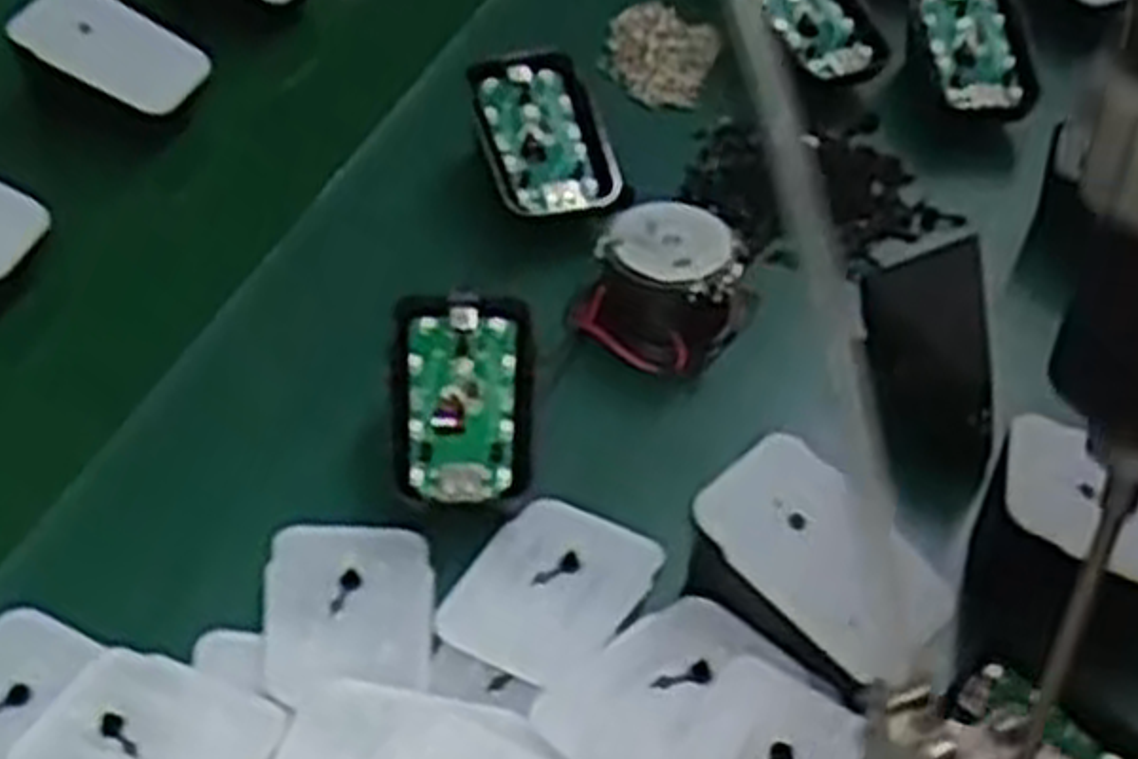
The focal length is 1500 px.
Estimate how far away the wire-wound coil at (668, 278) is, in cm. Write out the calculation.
Edge pixels: (659, 200), (659, 376)
True size ≈ 6.1 cm
Size in the image = 376 − 200 = 176 px
Distance = focal length × true size / size in the image = 1500 × 6.1 / 176 = 52.0 cm
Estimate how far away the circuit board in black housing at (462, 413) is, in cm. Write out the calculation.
Edge pixels: (462, 296), (462, 506)
True size ≈ 6.5 cm
Size in the image = 506 − 296 = 210 px
Distance = focal length × true size / size in the image = 1500 × 6.5 / 210 = 46.4 cm
